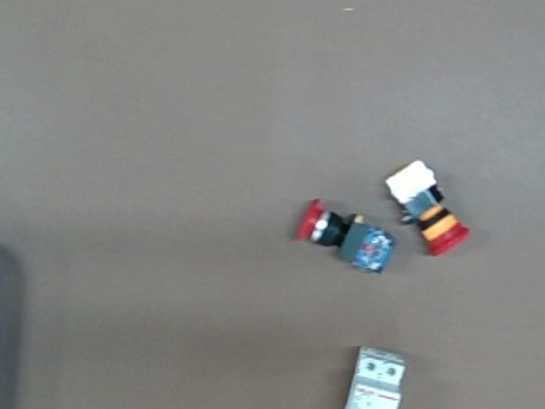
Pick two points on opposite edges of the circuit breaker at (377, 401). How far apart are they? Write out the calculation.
Physical size: about 4.0 cm
Opposite edges: (349, 394), (398, 407)
Size in the image = sqrt((398 - 349)^2 + (407 - 394)^2) = 51 px
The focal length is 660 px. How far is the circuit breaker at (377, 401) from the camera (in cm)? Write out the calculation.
Depth = focal length * physical size / size in the image = 660 * 4.0 / 51 = 51.8 cm
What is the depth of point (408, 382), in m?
0.583
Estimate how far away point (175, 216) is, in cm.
57.1
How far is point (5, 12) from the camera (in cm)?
55.7
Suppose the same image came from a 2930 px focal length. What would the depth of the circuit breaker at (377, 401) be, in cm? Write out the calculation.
Depth = focal length * physical size / size in the image = 2930 * 4.0 / 51 = 229.8 cm
